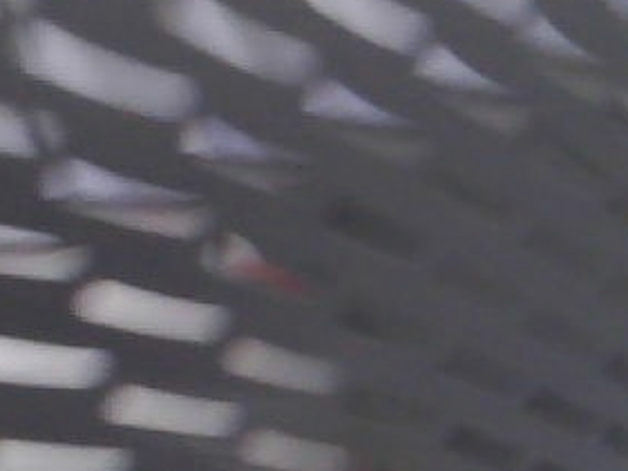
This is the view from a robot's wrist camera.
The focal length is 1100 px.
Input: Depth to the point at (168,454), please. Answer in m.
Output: It's roughly 0.154 m from the lens.
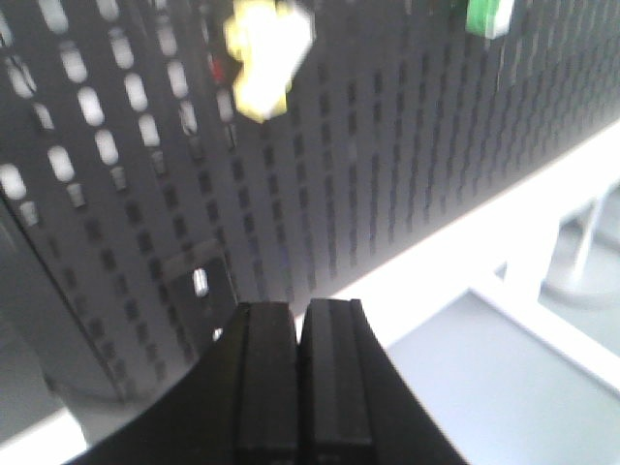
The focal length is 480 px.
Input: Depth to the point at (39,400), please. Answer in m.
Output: It's roughly 0.248 m from the lens.
